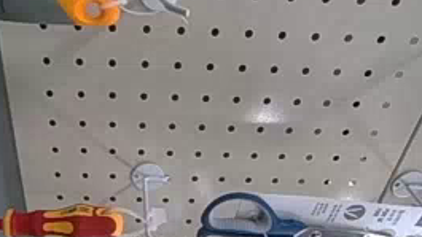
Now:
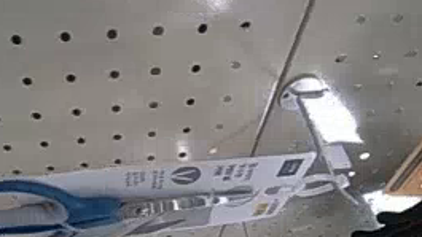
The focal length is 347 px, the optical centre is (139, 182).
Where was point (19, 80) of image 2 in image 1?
[222, 153]
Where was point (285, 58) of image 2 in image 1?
[399, 157]
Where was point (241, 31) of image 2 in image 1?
[371, 136]
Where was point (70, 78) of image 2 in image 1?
[254, 156]
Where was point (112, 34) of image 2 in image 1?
[289, 130]
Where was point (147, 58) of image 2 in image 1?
[306, 148]
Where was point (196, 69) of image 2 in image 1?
[336, 158]
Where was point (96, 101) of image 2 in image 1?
[264, 173]
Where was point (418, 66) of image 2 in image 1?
out of view
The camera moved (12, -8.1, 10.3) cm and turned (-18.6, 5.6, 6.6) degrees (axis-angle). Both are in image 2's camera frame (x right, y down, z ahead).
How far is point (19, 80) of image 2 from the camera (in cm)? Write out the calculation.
In image 1: (222, 153)
Lens distortion: small
With the camera's turn undone = (222, 153) rotated by (18.6, -5.6, -6.6) degrees = (181, 25)
Parallax in x = 181 - 19 = 162 px
Pixels from centre = 181 - 139 = 42 px
Depth = (focal length × move right - pixels from centre × move ahead) / parallax = (347 × 12 - 42 × 10.3) / 162 = (4164 - 432.6) / 162 = 3731.4 / 162 = 23.0 cm
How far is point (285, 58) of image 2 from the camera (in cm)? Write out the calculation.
In image 1: (399, 157)
Lens distortion: small
With the camera's turn undone = (399, 157) rotated by (18.6, -5.6, -6.6) degrees = (359, 13)
Parallax in x = 359 - 285 = 74 px
Pixels from centre = 359 - 139 = 220 px
Depth = (focal length × move right - pixels from centre × move ahead) / parallax = (347 × 12 - 220 × 10.3) / 74 = (4164 - 2266) / 74 = 1898 / 74 = 25.6 cm
